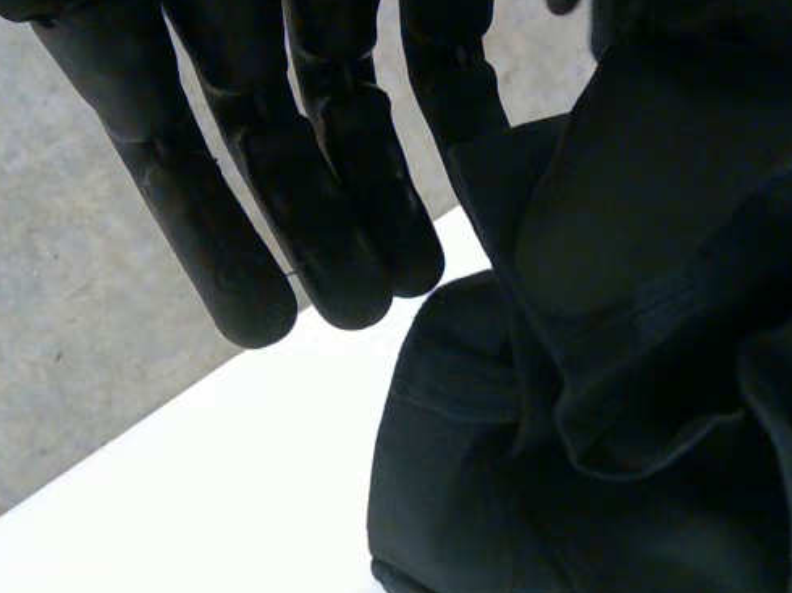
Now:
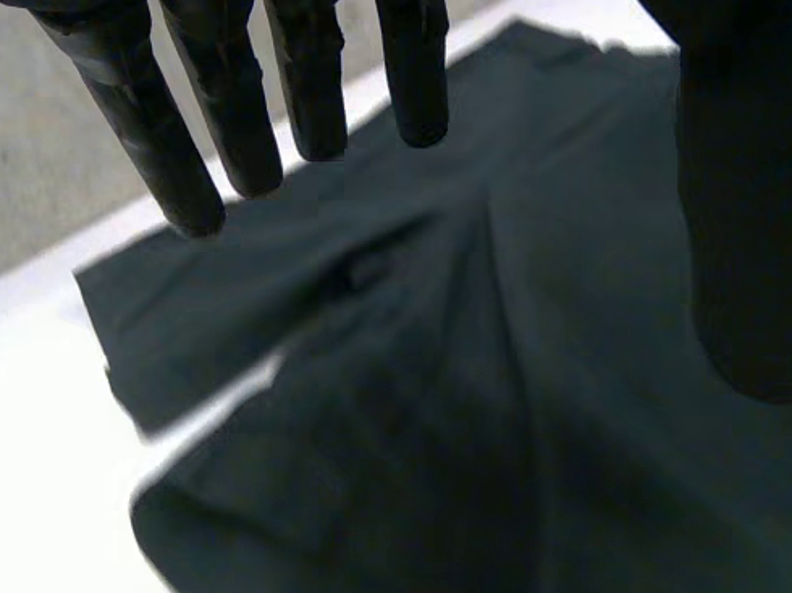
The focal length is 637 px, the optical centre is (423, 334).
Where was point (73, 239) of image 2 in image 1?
[128, 431]
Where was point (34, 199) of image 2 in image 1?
[89, 396]
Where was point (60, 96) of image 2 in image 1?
[117, 288]
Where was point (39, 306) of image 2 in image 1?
[104, 532]
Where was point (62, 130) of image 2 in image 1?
[118, 321]
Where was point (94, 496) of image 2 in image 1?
out of view
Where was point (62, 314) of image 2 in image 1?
[135, 548]
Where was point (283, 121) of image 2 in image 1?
hidden
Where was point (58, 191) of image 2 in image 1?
[114, 384]
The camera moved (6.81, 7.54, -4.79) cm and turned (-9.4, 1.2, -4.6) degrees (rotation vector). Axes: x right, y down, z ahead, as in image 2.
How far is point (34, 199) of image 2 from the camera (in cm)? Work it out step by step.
In image 1: (89, 396)
Lens distortion: small
With the camera's turn undone = (89, 396) rotated by (9.4, -1.2, 4.6) degrees = (72, 264)
Shift in y = 264 - 199 = 65 px
Pixels from centre = 264 - 334 = -70 px
Depth = (focal length · move down - pixels from centre · move ahead) / shift = (637 · 7.54 - (-70) · (-4.79)) / 65 = (4802.98 - 335.3) / 65 = 4467.68 / 65 = 68.7 cm
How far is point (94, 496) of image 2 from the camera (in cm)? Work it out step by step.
In image 1: out of view, so can't triangulate
Depth ≈ 28.5 cm
